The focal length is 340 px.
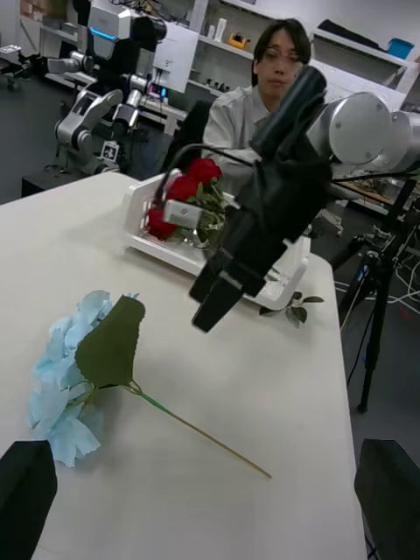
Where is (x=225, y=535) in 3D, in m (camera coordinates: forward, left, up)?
(0.319, -0.016, -0.240)

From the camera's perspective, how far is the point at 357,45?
445.8 centimetres

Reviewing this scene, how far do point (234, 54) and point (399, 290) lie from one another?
13.264 ft

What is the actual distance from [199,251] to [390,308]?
8.396 feet

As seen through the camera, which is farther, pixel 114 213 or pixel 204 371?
pixel 114 213

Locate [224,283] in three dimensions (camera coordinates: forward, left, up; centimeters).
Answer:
(35.1, -1.7, -0.4)

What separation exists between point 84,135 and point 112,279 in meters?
1.651

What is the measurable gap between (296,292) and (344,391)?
10.20 inches

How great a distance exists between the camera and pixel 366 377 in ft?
4.975

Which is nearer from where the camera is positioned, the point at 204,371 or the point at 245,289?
the point at 245,289

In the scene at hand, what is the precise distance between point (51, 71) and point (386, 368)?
258.1 cm

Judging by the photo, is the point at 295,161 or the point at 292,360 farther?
the point at 292,360

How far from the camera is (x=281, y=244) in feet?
1.156

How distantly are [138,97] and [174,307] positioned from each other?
177.9 centimetres

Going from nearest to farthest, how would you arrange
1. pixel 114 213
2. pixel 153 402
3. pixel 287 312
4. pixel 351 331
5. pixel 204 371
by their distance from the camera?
pixel 153 402, pixel 204 371, pixel 287 312, pixel 114 213, pixel 351 331

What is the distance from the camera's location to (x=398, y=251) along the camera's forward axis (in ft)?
3.328

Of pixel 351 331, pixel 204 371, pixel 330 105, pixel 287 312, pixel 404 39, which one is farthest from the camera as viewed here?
pixel 404 39

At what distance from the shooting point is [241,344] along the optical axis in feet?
1.836

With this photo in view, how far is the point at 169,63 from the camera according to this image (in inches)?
102.70

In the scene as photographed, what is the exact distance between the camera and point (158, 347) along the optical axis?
0.496 metres

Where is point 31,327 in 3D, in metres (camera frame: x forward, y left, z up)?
(0.451, 0.234, -0.063)

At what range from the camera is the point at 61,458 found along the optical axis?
306mm

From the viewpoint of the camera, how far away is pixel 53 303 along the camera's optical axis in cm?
50.3
